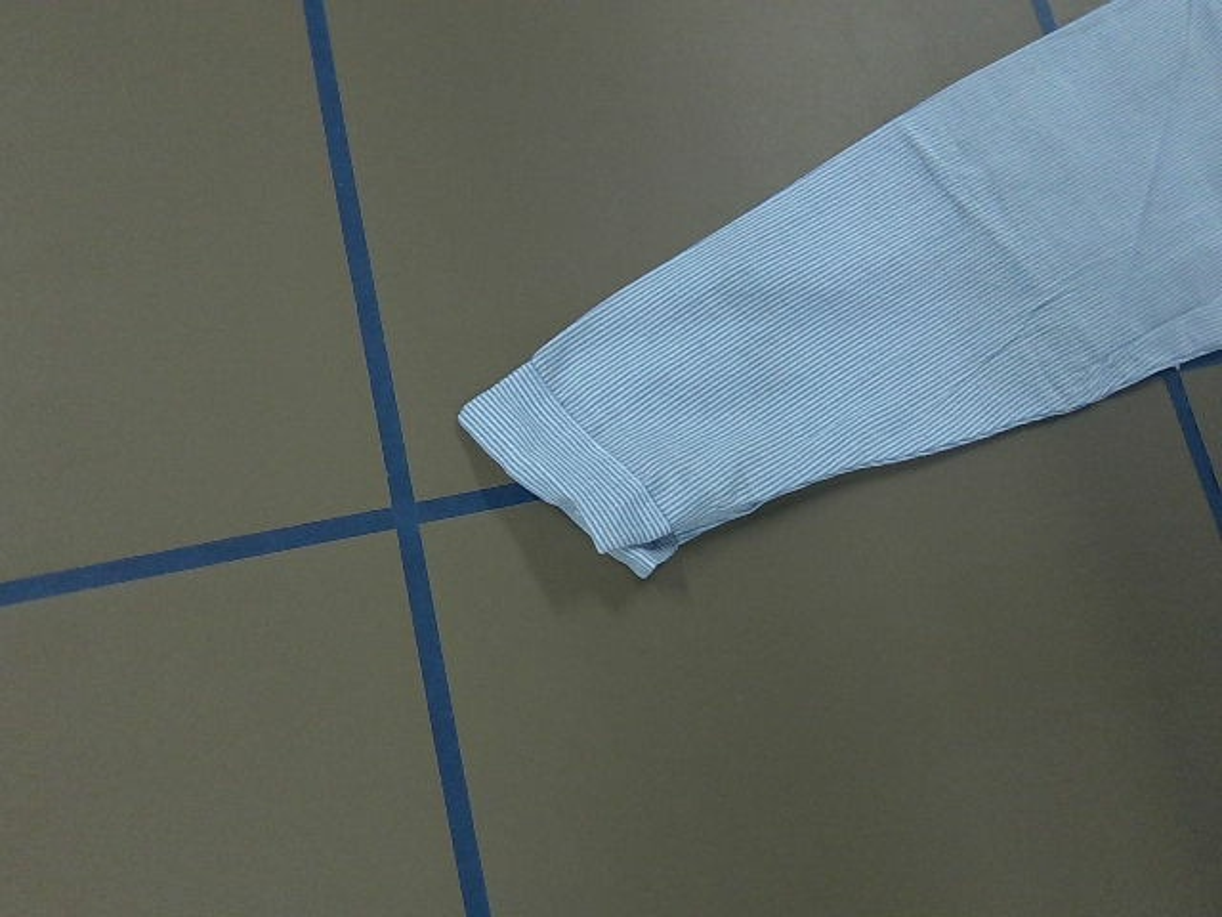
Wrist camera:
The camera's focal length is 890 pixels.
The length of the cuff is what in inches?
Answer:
Approximately 4.4 inches.
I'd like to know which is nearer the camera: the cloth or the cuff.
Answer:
The cuff.
